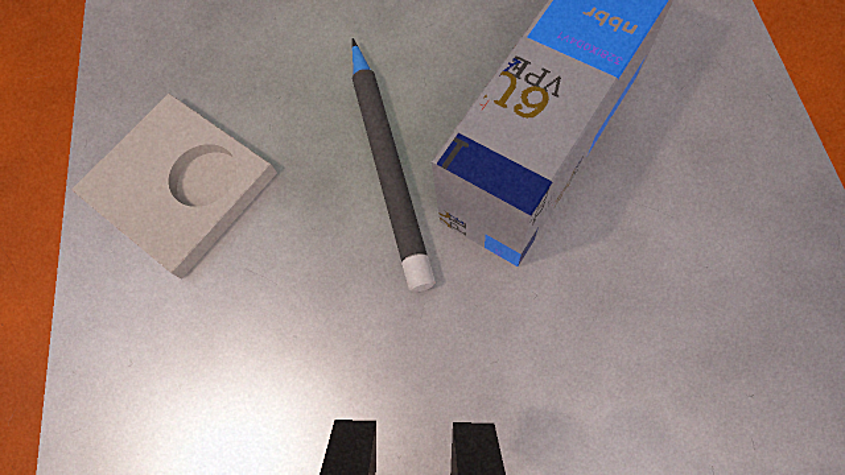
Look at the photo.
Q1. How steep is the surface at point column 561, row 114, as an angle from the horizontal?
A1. roughly 0 degrees

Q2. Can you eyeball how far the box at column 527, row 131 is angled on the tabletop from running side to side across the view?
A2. roughly 56 degrees

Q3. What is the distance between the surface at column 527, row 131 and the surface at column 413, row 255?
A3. roughly 7.2cm

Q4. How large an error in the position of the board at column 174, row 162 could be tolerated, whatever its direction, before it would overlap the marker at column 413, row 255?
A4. roughly 4.8cm

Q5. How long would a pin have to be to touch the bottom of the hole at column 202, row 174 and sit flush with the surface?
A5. roughly 0.8cm

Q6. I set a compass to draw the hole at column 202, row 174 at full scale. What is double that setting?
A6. roughly 3.3cm

